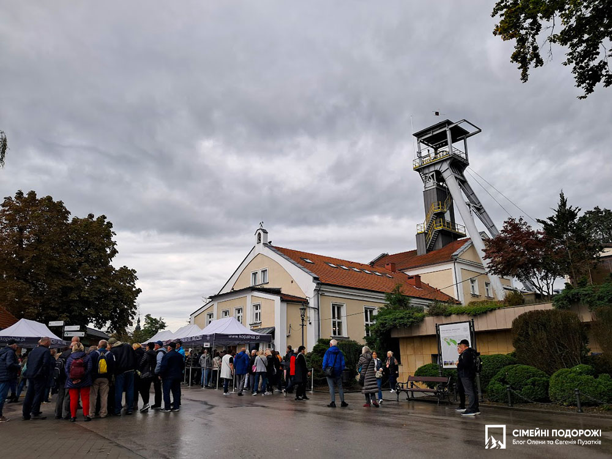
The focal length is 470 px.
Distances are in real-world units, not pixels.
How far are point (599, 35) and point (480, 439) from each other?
793cm

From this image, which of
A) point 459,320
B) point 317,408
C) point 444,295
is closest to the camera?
point 317,408

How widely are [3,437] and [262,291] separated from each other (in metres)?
19.4

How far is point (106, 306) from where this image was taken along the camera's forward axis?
31125 mm

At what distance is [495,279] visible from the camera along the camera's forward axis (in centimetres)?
3856

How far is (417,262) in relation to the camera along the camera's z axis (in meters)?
41.1

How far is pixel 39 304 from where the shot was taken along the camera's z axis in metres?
28.2

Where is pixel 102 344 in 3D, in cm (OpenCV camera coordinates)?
(-477, 270, 1102)

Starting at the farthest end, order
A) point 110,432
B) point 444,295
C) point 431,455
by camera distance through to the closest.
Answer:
point 444,295 > point 110,432 > point 431,455

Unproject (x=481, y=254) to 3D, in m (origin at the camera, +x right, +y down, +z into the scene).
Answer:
(14.58, 2.11, 39.12)

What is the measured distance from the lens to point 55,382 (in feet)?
44.2

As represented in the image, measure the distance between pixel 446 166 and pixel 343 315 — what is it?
21.3m

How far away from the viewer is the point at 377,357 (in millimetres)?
18312

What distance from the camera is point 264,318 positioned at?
2692 centimetres

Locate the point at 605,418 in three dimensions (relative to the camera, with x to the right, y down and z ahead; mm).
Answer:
(6630, 4192, 10414)

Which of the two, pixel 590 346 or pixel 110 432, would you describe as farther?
pixel 590 346

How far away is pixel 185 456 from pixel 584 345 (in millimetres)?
11900

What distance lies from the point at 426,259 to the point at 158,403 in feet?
103

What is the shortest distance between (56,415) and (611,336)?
45.3 ft

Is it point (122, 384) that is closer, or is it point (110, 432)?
point (110, 432)

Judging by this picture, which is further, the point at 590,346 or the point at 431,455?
the point at 590,346

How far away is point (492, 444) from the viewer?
286 inches

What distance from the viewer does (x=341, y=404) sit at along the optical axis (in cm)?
1321
